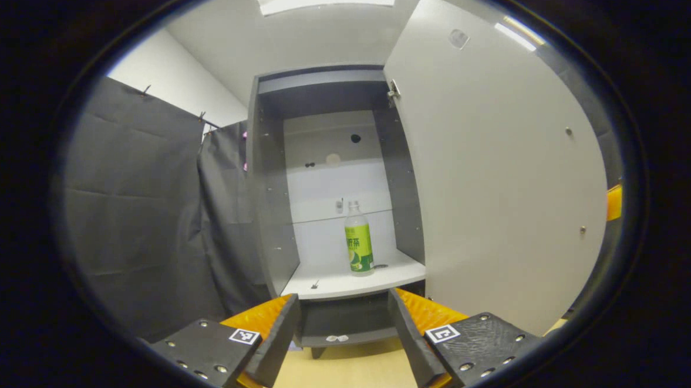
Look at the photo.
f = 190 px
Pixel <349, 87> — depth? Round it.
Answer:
0.48 m
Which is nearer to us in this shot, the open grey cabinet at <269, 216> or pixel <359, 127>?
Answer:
the open grey cabinet at <269, 216>
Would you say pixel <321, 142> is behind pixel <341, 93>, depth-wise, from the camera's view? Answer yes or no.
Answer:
yes
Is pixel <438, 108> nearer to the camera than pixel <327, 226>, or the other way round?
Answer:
pixel <438, 108>
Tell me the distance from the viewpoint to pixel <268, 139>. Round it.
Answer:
0.49 m
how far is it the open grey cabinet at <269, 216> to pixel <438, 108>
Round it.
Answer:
0.47 m
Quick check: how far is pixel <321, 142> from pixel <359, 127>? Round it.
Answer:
0.18 m
